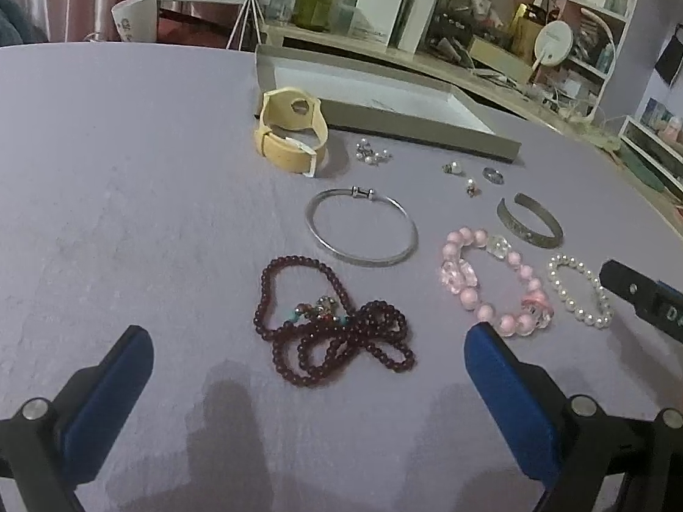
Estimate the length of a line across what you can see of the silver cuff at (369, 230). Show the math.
True size ≈ 7.2 cm
Endpoints: (309, 201), (413, 252)
Apparent size = √((413 - 309)² + (252 - 201)²) = 116 px
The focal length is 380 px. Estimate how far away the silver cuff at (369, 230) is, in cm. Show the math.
Depth = focal length · true size / apparent size = 380 · 7.2 / 116 = 23.6 cm
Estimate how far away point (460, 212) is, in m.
0.272
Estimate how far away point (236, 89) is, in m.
0.373
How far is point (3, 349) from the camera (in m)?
0.111
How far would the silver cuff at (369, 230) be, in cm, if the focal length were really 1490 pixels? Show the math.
Depth = focal length · true size / apparent size = 1490 · 7.2 / 116 = 92.5 cm
